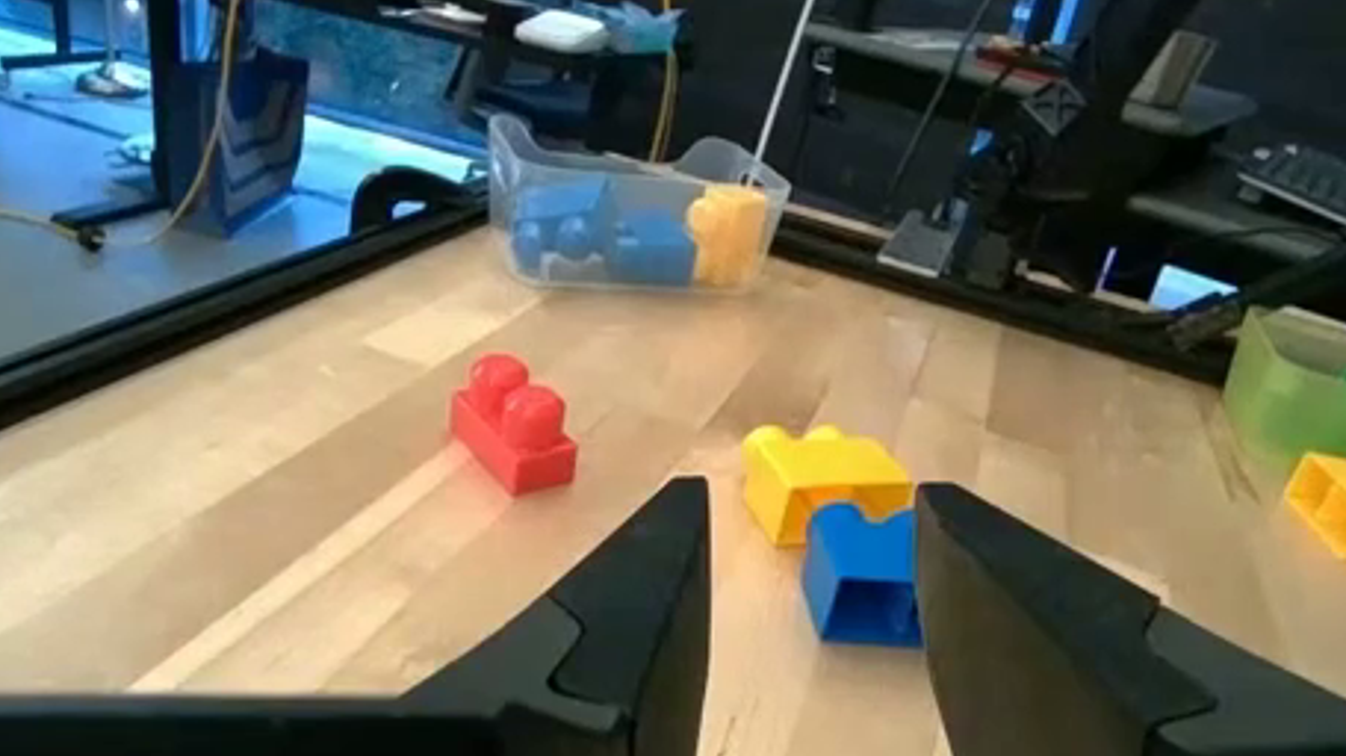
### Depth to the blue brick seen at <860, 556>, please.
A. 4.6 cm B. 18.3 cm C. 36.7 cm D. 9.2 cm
C. 36.7 cm

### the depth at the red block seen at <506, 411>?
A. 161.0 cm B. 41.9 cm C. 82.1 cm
B. 41.9 cm

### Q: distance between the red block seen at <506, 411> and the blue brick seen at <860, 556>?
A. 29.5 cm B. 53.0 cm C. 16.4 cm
C. 16.4 cm

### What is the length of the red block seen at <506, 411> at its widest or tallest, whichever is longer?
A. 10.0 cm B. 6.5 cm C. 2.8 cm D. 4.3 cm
B. 6.5 cm

